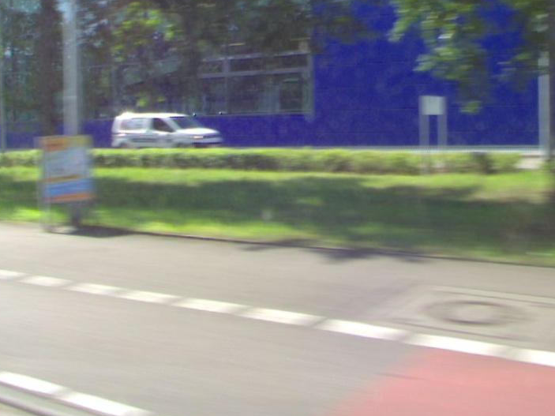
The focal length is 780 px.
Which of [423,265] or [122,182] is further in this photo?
[122,182]

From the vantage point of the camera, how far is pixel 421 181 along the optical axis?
18.2 meters

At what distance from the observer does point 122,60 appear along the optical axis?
21008 mm

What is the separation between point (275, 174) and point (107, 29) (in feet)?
19.1

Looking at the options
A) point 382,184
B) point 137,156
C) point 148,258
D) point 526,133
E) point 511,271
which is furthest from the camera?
point 526,133

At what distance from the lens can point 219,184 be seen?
19.6 meters

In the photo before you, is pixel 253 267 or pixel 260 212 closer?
pixel 253 267

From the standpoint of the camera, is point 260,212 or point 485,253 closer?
point 485,253

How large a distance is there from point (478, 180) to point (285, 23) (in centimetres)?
586

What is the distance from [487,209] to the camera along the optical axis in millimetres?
13825

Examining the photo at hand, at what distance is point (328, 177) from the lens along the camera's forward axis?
2010 cm

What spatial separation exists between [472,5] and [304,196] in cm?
483

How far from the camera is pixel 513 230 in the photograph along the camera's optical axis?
31.9ft

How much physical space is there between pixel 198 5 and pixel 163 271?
972 cm

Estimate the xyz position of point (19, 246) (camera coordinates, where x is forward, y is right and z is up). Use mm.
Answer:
(9541, -3203, -461)

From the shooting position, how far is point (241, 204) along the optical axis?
14911mm

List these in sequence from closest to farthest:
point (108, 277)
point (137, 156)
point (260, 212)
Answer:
point (108, 277) → point (260, 212) → point (137, 156)

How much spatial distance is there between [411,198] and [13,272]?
9511 mm

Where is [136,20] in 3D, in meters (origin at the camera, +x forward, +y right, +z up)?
(20.44, -3.80, 4.87)

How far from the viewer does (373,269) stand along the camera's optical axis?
24.8 feet

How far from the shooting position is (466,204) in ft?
48.9

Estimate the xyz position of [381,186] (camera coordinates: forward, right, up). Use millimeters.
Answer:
(17980, 2382, 483)

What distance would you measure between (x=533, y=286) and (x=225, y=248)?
3.55 meters
